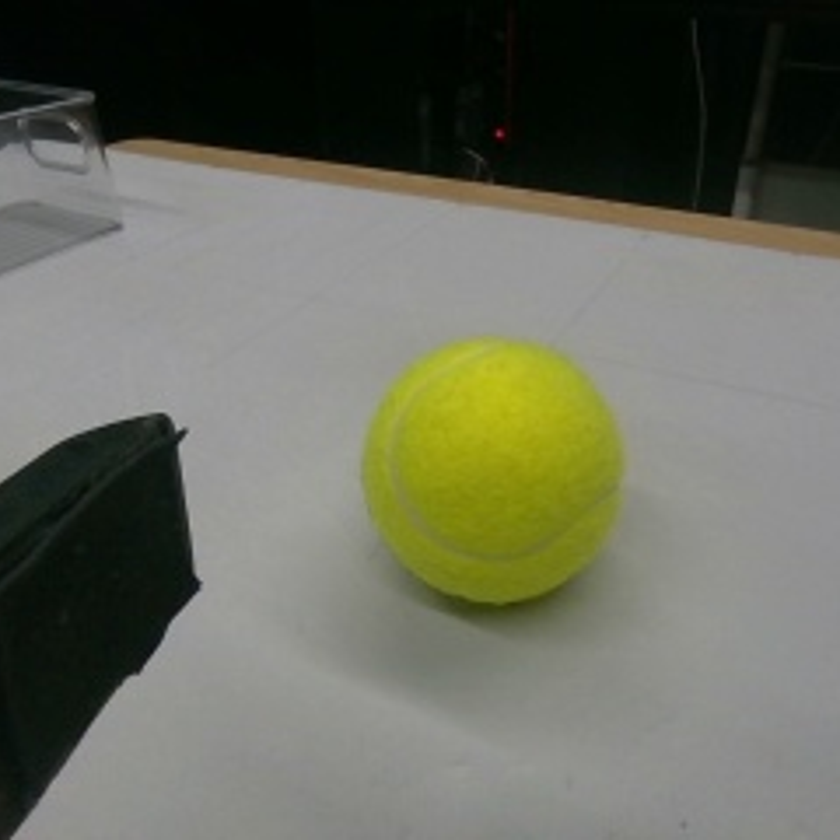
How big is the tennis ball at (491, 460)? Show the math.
Physical size ≈ 6.2 cm
Edges: (491, 341), (491, 603)
Size in pixels = 603 - 341 = 262 px
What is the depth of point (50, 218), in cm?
39.4
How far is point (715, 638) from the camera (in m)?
0.195
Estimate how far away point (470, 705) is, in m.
0.178
